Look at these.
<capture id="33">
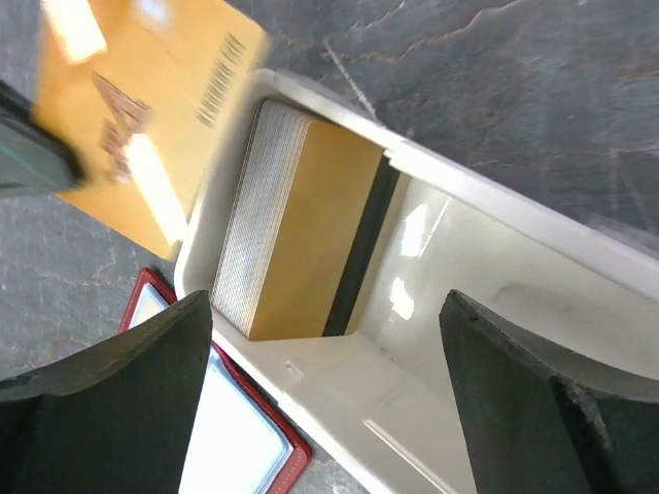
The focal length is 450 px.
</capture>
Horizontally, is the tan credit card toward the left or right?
left
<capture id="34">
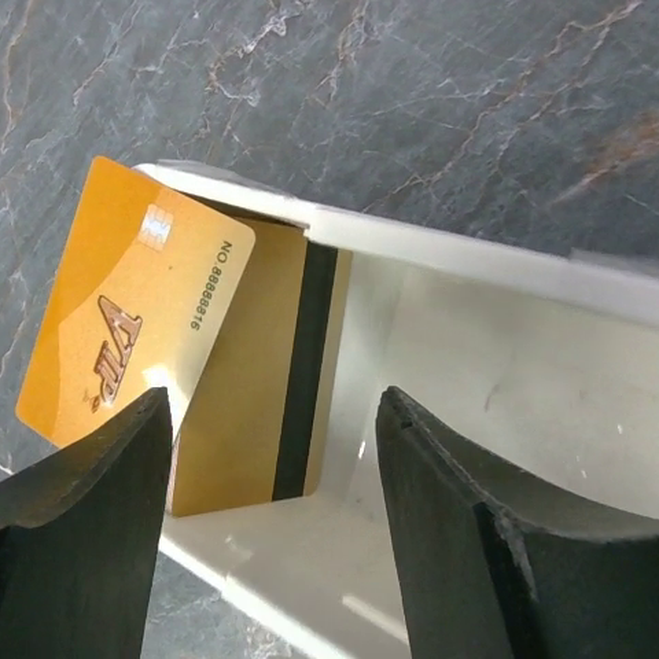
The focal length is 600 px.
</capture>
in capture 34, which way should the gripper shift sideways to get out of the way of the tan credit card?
right
